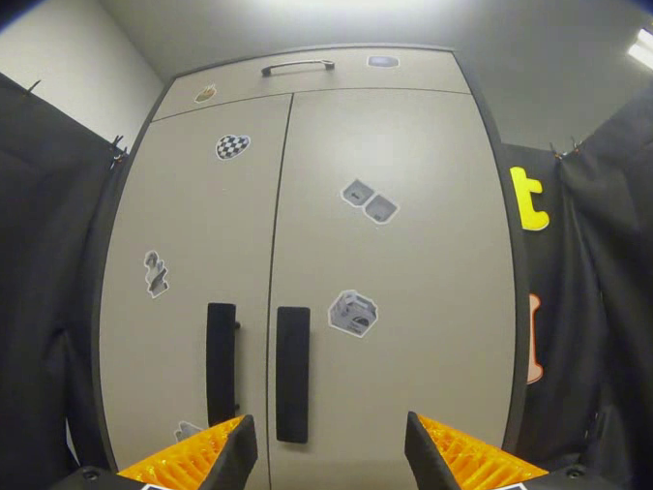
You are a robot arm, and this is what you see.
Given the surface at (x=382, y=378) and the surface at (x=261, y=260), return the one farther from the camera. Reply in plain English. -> The surface at (x=261, y=260) is deeper.
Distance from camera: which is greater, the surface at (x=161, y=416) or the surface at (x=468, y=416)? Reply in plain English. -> Probably the surface at (x=161, y=416).
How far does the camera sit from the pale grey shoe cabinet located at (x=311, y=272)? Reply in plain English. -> About 303 mm.
